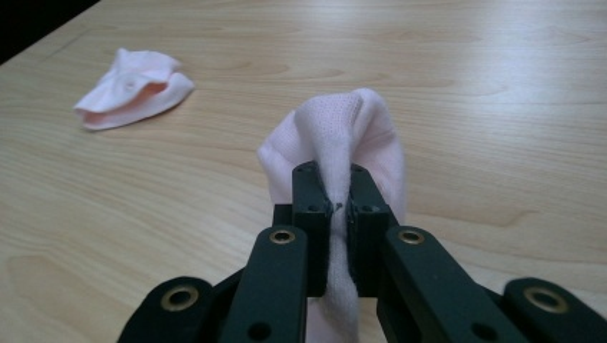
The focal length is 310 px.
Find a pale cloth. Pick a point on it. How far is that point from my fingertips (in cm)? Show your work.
Where the fingertips would meet: at (327, 189), depth ≈ 11.2 cm
Pale cloth: at (142, 87), depth ≈ 25.0 cm
Forward = object depth - fingertip depth = 25.0 - 11.2 = 13.8 cm
Right of the fingertips ≈ -13.8 cm
Down from the fingertips ≈ -7.4 cm
Straight-line distance = √(forward² + right² + down²) = √(13.8² + (-13.8)² + (-7.4)²) = 20.9 cm
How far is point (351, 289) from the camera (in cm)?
7.9
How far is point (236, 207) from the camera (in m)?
0.191
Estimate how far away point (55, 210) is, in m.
0.222
